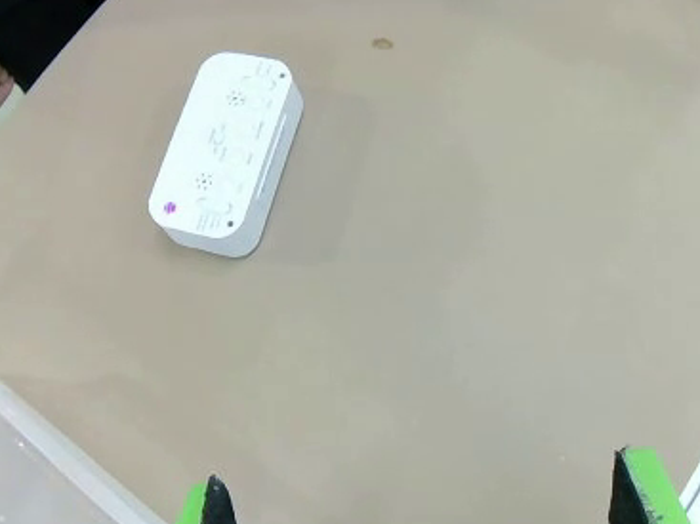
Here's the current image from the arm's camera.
Looking through the camera, the surface at (77, 8) is about 0.707 m away.
The surface at (306, 406) appears at a camera distance of 0.449 m.
Measured point to point, the surface at (517, 456) and the surface at (115, 96) are 0.411 m apart.
Out of the surface at (462, 82) and the surface at (517, 456), the one further from the camera is the surface at (462, 82).
Comparing how far the surface at (245, 166) and the surface at (115, 96) are from the camera, the farther is the surface at (115, 96).
The picture puts the surface at (33, 368) at a depth of 0.476 m.
The estimated distance from the surface at (33, 368) to the surface at (77, 8) is 0.438 m.
distance from the surface at (462, 82) to the surface at (306, 406) is roughly 0.261 m
